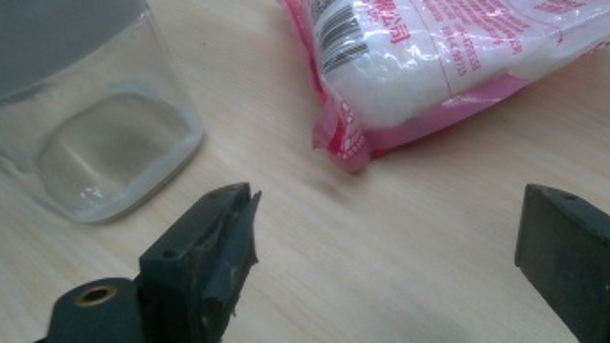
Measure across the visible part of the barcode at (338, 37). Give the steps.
Real span: about 1.9 cm
Edge pixels: (320, 47), (360, 27)
Span in pixels = sqrt((360 - 320)^2 + (47 - 27)^2) = 45 px
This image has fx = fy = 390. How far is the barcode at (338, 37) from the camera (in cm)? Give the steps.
Depth = focal length * real span / span in pixels = 390 * 1.9 / 45 = 16.5 cm
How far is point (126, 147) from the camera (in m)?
0.187
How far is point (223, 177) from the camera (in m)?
0.173
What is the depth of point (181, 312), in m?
0.061
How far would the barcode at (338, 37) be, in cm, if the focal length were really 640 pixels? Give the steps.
Depth = focal length * real span / span in pixels = 640 * 1.9 / 45 = 27.0 cm
